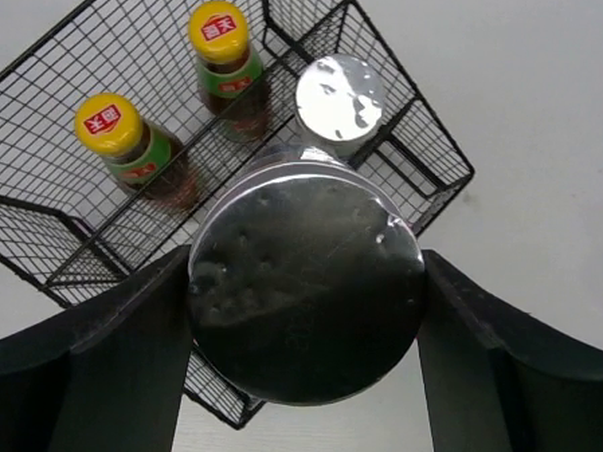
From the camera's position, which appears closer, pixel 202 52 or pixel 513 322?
pixel 513 322

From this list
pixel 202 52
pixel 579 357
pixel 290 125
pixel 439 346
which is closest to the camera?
pixel 579 357

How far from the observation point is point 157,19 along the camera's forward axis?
1.689 ft

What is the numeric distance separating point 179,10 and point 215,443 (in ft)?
1.356

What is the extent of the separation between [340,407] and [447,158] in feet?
0.843

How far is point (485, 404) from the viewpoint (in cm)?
8.1

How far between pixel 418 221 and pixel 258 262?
37.9cm

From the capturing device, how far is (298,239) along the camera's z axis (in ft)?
0.396

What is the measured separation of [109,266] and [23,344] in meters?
0.399

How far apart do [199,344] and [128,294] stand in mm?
25

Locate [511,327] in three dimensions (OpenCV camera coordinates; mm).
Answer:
(35, 17, 87)

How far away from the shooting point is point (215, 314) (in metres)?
0.124

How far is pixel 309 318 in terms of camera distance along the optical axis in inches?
4.86

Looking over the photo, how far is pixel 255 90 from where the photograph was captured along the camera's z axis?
332 mm

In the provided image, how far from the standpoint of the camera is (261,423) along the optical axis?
1.587 feet

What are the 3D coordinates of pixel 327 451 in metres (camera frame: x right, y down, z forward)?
(0.024, 0.203, 0.482)

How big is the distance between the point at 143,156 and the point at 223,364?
0.205m

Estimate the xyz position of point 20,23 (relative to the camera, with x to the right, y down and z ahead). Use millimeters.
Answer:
(-276, -200, 515)

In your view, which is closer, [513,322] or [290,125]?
[513,322]

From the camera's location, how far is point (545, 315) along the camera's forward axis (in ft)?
1.635

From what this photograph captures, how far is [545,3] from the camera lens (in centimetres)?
53.0

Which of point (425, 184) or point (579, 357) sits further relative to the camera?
point (425, 184)

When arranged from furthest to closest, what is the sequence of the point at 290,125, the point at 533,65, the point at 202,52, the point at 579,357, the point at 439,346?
the point at 533,65, the point at 290,125, the point at 202,52, the point at 439,346, the point at 579,357
